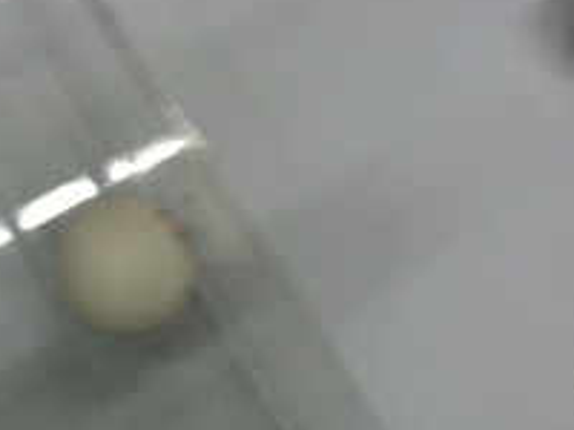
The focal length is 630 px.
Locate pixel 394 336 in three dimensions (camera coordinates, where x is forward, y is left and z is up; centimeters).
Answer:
(21.5, -3.6, -4.1)

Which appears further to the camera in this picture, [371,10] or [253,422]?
[371,10]

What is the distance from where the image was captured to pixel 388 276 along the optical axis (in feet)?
0.722

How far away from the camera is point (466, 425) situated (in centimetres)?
21.1

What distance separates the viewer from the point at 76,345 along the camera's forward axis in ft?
0.638

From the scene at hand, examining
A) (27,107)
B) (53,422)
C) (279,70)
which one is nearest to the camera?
(53,422)

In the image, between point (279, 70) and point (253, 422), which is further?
point (279, 70)

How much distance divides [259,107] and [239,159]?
0.071 feet

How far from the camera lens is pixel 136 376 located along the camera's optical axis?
0.195 meters

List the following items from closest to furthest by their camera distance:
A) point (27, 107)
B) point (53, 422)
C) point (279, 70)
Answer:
point (53, 422) < point (27, 107) < point (279, 70)

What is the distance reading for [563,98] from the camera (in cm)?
25.2

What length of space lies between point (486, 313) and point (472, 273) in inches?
0.57

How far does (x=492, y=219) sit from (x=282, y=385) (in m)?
0.097

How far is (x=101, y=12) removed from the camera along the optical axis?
227 millimetres

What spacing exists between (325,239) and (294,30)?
8.2 cm

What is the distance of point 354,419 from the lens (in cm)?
20.5

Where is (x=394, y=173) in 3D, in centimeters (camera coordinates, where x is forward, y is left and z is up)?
(23.1, -3.8, 1.5)

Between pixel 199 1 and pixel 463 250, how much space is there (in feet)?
0.439

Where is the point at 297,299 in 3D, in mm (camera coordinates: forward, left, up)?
(212, -3, -29)

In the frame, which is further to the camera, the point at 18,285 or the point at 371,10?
the point at 371,10

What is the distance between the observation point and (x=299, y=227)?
0.219 m

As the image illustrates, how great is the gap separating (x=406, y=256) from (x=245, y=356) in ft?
0.218

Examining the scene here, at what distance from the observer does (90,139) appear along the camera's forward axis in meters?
0.214
